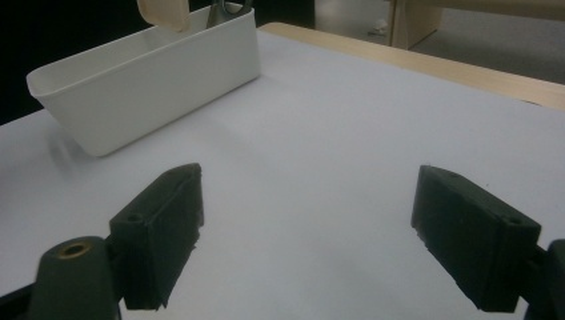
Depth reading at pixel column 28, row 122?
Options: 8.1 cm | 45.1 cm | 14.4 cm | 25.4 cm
45.1 cm
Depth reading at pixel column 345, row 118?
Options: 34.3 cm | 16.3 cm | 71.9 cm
34.3 cm
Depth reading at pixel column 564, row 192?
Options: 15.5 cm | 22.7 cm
22.7 cm
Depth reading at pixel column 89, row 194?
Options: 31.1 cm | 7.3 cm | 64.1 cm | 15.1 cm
31.1 cm
